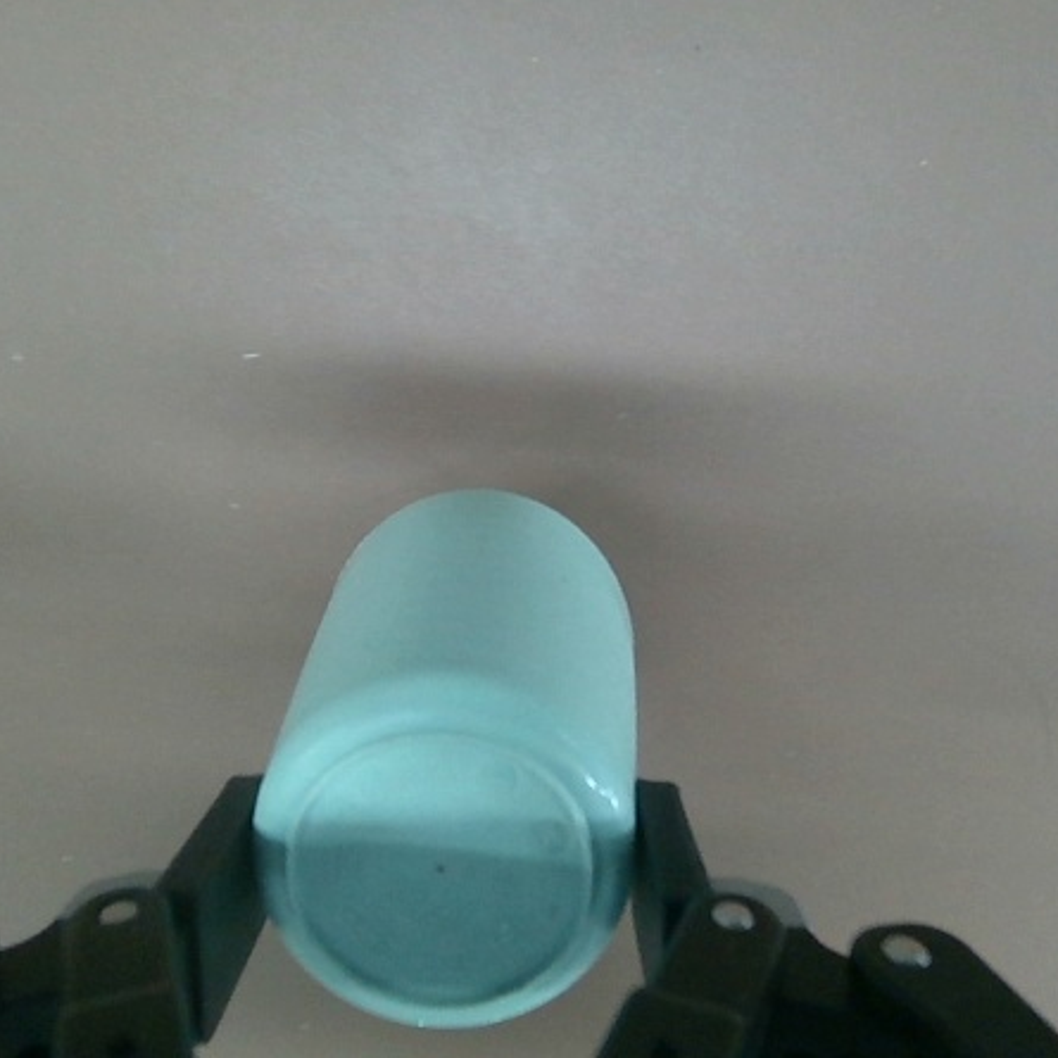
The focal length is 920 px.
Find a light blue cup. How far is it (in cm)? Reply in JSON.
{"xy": [448, 802], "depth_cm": 13.1}
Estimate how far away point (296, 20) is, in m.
0.317
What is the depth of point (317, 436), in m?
0.349
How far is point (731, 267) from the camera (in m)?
0.335
